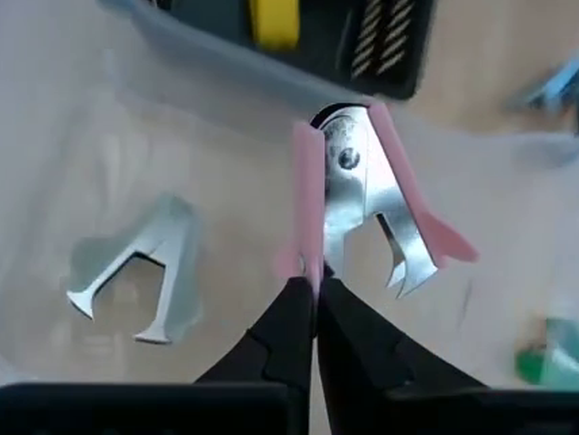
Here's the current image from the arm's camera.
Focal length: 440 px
Tell me how far it is between pixel (42,56) and pixel (526,348). Give it in cm. A rough figure will do.

26 cm

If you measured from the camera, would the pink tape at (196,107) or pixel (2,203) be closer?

The camera can't see the pink tape from here.

Is it more than 50 cm from the camera to pixel (194,57)?

no

For pixel (229,266) and the pink staple remover at (357,189), which is farther from the camera?

pixel (229,266)

